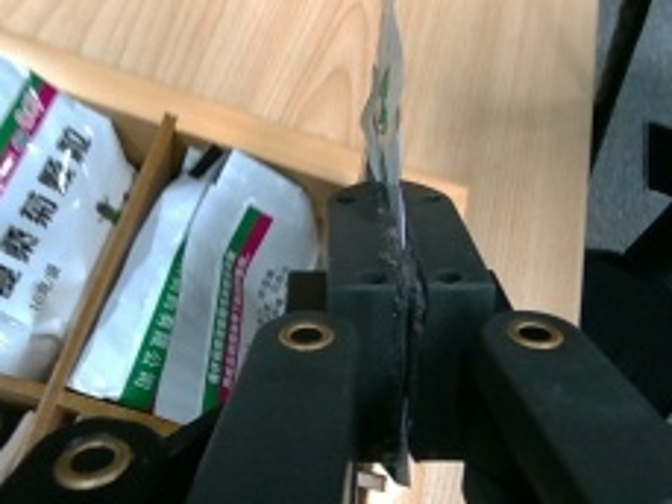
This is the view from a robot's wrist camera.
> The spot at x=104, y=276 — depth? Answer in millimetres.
144 mm
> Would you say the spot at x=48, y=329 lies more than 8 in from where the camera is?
No
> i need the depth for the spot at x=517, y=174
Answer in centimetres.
27.3 cm
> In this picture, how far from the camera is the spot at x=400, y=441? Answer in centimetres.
9.0 cm
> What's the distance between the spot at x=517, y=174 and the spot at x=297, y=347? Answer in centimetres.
21.8 cm
